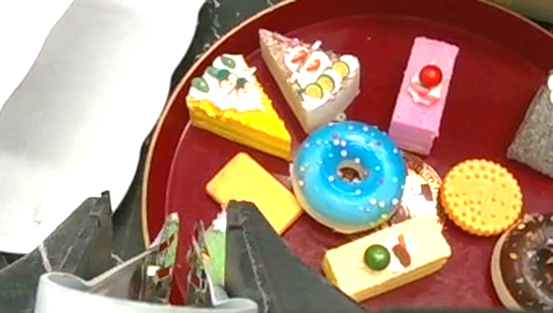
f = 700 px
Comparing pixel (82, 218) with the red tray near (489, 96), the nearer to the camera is pixel (82, 218).
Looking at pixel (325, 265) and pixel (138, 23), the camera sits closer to pixel (325, 265).
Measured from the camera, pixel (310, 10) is 0.491 m away.
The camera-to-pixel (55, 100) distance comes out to 0.479 m.
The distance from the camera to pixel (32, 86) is 0.485 m.
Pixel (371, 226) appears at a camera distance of 0.421 m.
